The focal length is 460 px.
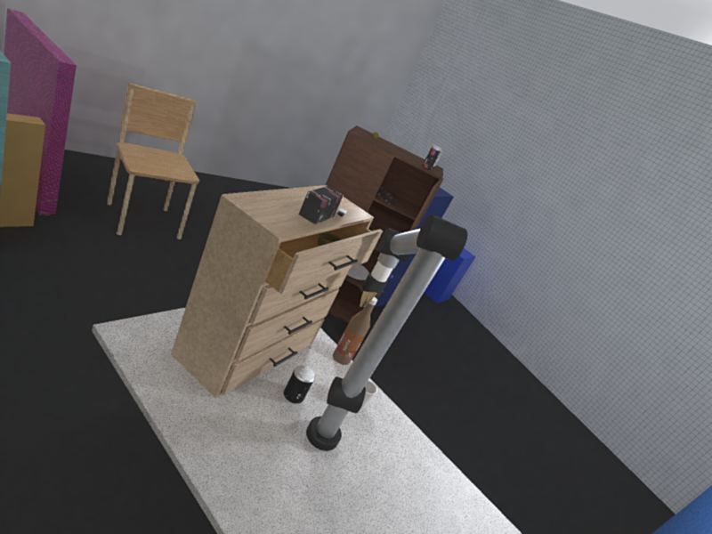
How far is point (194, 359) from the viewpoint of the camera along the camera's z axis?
1.416 m

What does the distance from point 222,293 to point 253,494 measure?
1.759ft

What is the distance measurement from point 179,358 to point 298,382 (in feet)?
1.256

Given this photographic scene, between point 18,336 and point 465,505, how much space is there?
77.69 inches

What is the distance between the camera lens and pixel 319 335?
1.887 metres

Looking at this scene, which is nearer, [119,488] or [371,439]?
[371,439]

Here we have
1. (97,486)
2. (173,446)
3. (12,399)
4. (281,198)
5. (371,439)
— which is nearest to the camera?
(173,446)

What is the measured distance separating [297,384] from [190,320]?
388 millimetres

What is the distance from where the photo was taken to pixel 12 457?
1.618 meters

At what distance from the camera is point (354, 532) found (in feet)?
4.023

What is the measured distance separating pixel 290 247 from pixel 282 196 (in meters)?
0.163

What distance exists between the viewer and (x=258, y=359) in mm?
1458

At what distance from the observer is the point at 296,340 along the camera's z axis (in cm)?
163.5

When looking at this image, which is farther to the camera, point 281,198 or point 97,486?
point 97,486

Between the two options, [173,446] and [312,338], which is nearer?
[173,446]

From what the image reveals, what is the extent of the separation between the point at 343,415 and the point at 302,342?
396 millimetres

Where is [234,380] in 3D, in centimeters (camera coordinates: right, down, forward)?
(-37.0, 34.6, 140.6)

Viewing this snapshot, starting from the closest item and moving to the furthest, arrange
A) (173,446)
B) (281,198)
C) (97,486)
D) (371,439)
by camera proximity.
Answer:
(173,446) → (281,198) → (371,439) → (97,486)

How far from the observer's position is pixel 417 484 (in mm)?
1451

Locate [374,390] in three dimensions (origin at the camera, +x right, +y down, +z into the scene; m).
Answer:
(0.064, 0.434, 1.624)

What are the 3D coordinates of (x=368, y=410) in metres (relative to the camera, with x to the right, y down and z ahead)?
(0.046, 0.510, 1.637)

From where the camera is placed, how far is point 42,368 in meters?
1.954

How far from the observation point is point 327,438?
1407 millimetres
